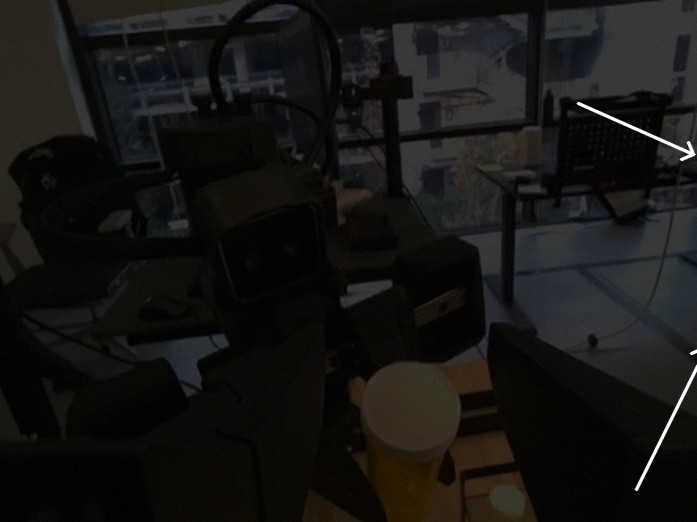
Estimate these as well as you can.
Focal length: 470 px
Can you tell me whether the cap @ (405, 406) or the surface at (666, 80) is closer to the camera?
cap @ (405, 406)
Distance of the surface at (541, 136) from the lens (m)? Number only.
2.59
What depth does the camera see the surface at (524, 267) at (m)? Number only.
3.18
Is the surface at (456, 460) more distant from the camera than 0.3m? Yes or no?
yes
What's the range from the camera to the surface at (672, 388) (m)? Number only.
1.95
